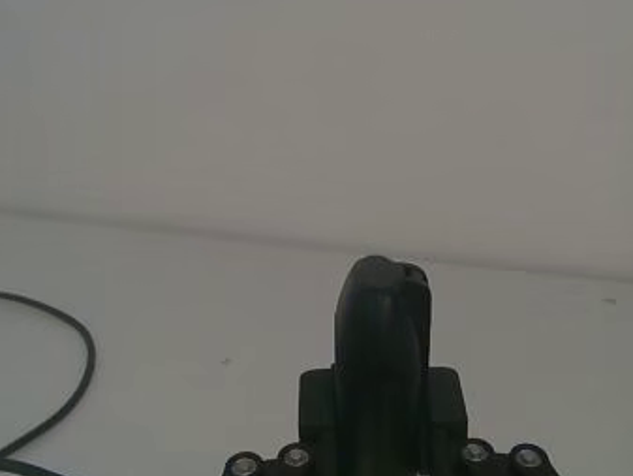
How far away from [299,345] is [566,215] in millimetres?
255

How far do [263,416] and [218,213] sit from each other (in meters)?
0.25

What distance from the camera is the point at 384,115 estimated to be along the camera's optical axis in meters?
0.55

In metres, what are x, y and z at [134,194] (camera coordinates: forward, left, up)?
(0.591, 0.143, 0.034)

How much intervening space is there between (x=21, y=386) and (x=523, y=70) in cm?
37.9

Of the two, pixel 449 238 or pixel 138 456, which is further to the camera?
pixel 449 238

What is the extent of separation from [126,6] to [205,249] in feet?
0.59

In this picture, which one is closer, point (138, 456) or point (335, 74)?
point (138, 456)

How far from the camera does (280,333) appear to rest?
1.432ft

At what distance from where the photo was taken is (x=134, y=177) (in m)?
0.59

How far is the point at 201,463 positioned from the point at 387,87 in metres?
0.30

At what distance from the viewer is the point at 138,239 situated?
53.1 centimetres

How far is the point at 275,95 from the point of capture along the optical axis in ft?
1.80

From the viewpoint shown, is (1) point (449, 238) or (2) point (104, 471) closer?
(2) point (104, 471)

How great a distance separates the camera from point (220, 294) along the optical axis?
1.546 feet

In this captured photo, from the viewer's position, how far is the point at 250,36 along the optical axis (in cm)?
52.6

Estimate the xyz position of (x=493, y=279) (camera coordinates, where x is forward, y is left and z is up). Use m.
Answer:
(0.517, -0.125, -0.029)

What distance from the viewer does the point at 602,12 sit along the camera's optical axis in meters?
0.49

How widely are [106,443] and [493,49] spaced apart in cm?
35.6

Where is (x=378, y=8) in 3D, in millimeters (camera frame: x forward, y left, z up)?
(508, -43, 158)

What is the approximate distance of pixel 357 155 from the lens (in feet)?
1.84
